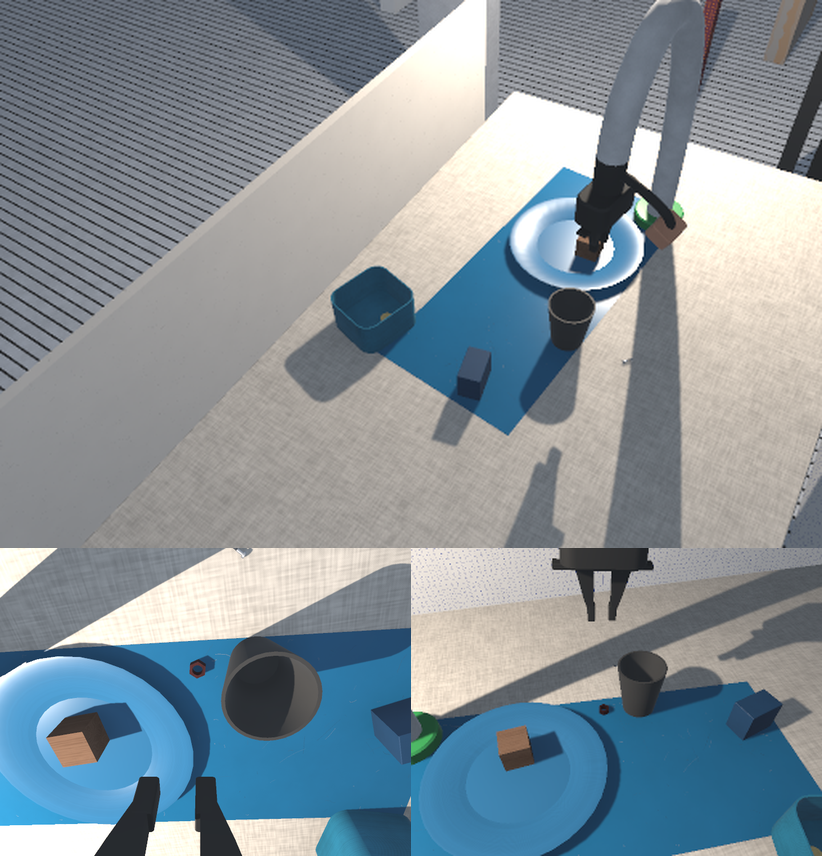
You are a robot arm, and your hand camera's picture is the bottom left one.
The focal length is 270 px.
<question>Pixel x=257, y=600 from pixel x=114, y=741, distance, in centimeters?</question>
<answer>Close to 22.6 cm.</answer>
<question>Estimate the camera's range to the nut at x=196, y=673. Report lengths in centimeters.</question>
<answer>28.1 cm.</answer>
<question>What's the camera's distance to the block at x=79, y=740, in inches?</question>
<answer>The depth is 10.9 in.</answer>
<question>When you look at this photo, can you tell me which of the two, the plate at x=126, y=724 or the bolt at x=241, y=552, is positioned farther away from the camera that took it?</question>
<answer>The plate is more distant.</answer>
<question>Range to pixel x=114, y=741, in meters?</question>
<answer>It's about 0.325 m away.</answer>
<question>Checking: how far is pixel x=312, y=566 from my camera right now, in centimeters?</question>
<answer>Around 23.7 cm.</answer>
